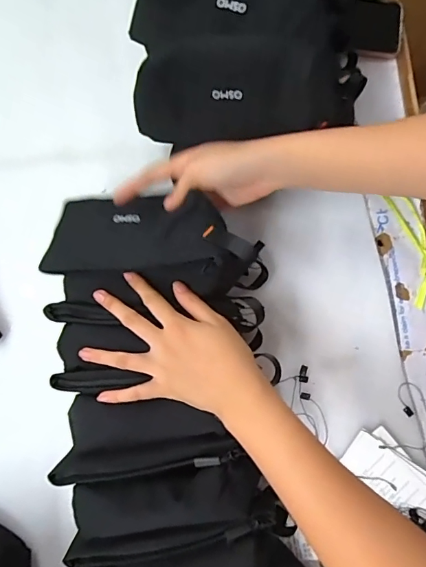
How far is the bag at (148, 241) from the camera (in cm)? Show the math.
Opposite edges: (39, 264), (257, 250)
Real size ~ 21.5 cm
Size in the image = sqrt((257 - 39)**2 + (264 - 250)**2) = 218 px
Focal length ~ 440 px
Distance = focal length * real size / size in the image = 440 * 21.5 / 218 = 43.4 cm
